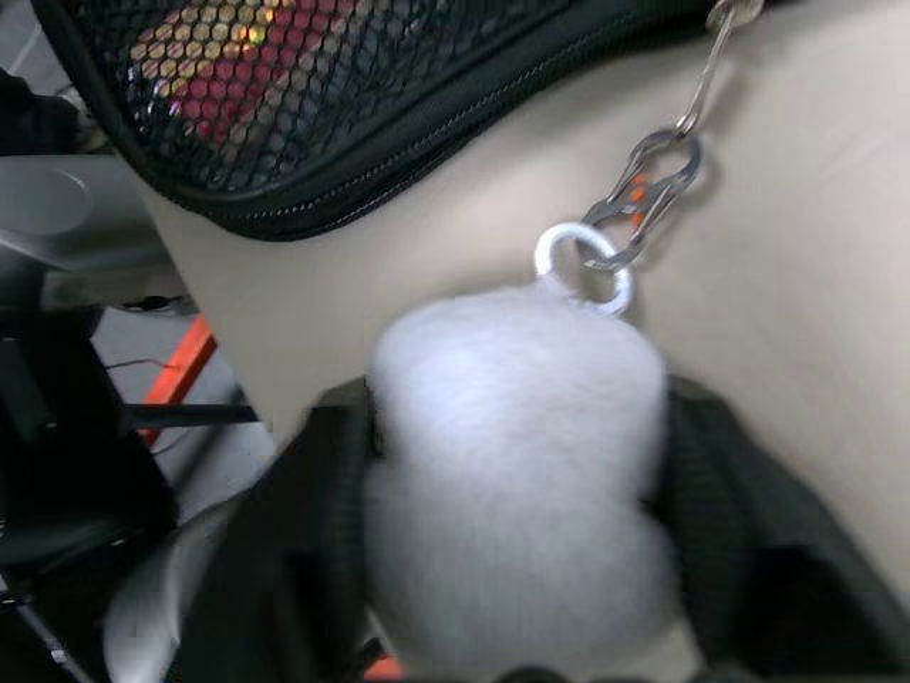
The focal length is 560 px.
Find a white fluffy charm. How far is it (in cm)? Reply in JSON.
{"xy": [516, 551], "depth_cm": 7.3}
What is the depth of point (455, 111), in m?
0.12
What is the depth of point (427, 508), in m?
0.08
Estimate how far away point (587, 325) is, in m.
0.09
